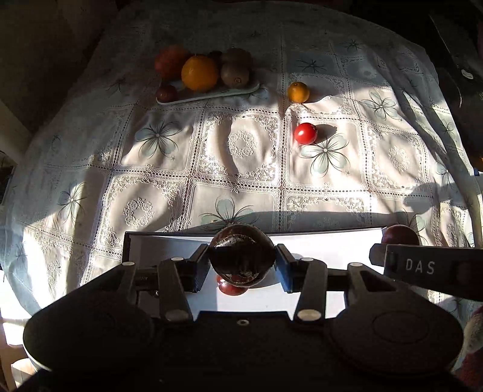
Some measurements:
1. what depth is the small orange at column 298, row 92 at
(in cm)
33.9 cm
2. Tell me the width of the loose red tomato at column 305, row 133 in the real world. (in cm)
3.7 cm
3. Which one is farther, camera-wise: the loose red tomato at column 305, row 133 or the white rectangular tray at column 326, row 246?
the loose red tomato
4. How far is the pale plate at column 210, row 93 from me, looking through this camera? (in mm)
367 mm
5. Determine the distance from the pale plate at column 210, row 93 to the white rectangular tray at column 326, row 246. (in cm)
31.1 cm
